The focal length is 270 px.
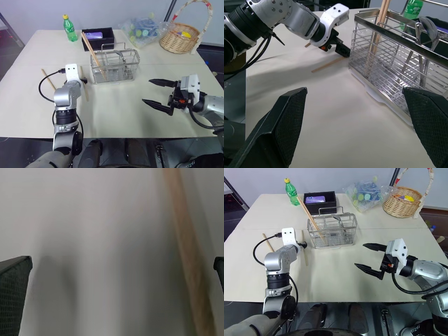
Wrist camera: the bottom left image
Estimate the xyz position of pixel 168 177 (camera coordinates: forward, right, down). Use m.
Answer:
(0.123, 0.025, -0.034)

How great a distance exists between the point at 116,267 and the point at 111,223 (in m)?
0.020

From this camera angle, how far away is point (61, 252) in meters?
0.112

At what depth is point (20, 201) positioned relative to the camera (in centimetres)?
11.9

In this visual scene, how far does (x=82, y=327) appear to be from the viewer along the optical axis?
0.336 ft

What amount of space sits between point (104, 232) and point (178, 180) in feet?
0.136

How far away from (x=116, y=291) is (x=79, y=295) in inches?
0.58

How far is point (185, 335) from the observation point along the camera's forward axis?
100 mm

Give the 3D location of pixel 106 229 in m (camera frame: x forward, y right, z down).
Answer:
(0.116, -0.003, -0.010)

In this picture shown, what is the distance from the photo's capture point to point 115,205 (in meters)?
0.119

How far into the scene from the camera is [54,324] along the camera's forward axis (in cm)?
10.3

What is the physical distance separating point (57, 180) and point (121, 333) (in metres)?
0.074

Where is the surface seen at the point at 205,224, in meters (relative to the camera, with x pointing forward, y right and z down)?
(0.113, 0.039, -0.012)

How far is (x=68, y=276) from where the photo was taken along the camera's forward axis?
0.109m

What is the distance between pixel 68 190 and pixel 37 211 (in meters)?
0.017

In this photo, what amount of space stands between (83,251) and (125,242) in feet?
0.059

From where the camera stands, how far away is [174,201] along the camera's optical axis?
0.389ft

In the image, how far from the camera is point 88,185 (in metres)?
0.123
